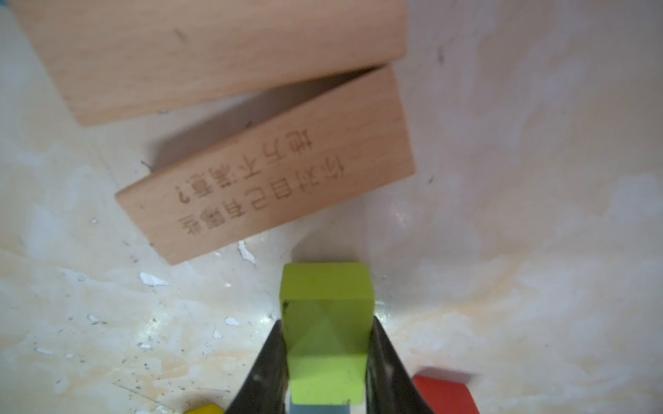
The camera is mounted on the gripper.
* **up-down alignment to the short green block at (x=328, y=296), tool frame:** 3 cm up.
